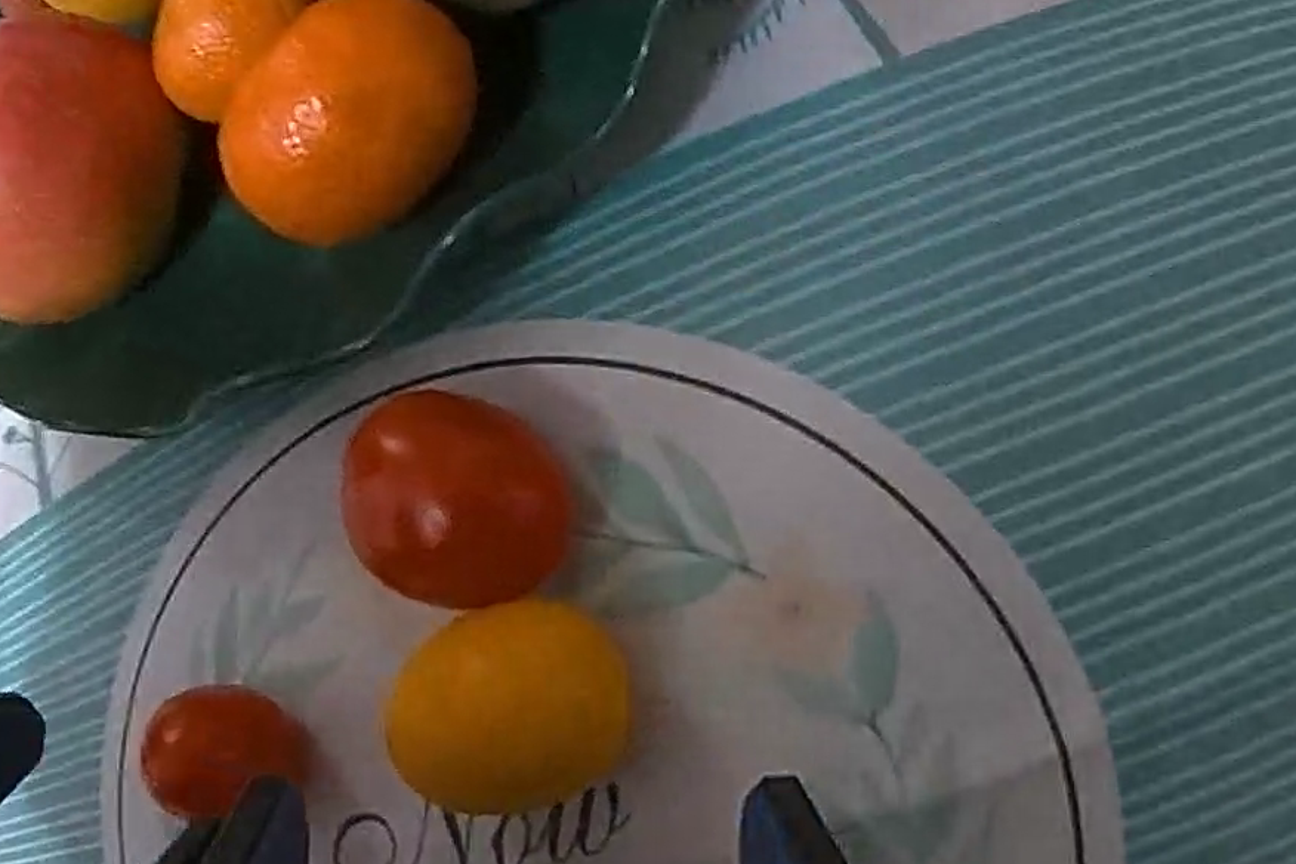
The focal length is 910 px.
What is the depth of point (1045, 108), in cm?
11.5
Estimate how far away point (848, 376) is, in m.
0.129
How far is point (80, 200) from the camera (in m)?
0.149
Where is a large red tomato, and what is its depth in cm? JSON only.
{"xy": [457, 497], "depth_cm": 12.7}
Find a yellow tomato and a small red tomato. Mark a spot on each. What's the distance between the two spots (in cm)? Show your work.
Yellow tomato: at (509, 704), depth ≈ 11.9 cm
Small red tomato: at (221, 749), depth ≈ 14.7 cm
Offset across the image ≈ 5.2 cm
Depth offset = 14.7 − 11.9 = 2.8 cm
Total distance = √(offset across the image² + depth offset²) = √(5.2² + 2.8²) = 5.9 cm
